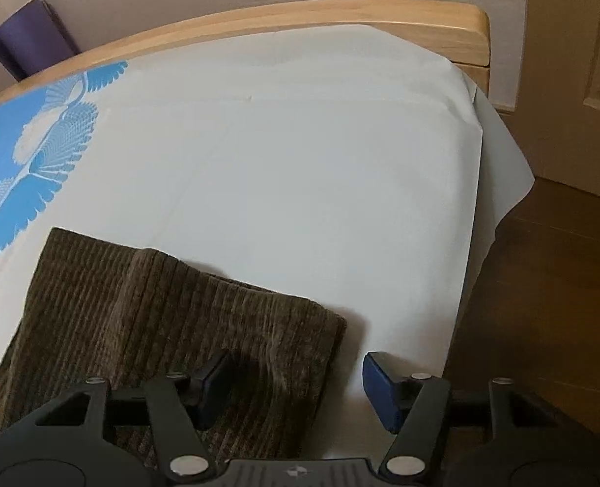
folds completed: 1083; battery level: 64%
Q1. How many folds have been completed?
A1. 1083 folds have been completed.

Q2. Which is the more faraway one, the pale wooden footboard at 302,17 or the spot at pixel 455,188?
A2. pale wooden footboard at 302,17

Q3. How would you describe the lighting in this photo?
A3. Dim, soft indoor lighting

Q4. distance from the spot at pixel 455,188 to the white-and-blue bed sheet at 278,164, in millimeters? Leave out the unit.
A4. 124

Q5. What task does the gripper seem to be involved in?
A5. It seems to be handling or folding a brown ribbed cloth.

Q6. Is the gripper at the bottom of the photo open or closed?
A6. The gripper is open, with a wide gap between its fingers.

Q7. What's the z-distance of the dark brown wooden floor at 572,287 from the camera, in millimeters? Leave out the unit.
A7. 554

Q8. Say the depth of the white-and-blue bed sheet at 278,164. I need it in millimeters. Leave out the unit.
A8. 262

